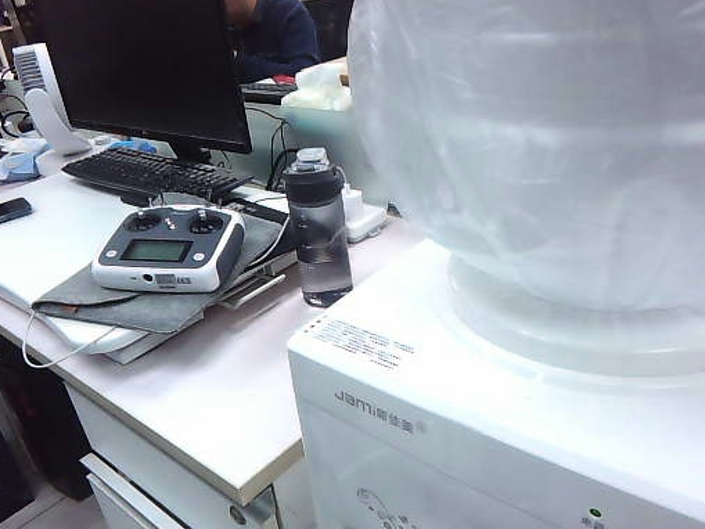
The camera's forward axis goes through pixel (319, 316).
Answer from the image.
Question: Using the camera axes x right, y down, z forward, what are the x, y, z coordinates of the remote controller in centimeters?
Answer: (-19.2, -8.6, 79.8)

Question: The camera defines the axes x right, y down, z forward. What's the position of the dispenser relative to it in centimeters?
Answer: (9.1, 4.6, 33.1)

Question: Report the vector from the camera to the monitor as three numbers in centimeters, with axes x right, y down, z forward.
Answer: (-30.6, -44.5, 107.5)

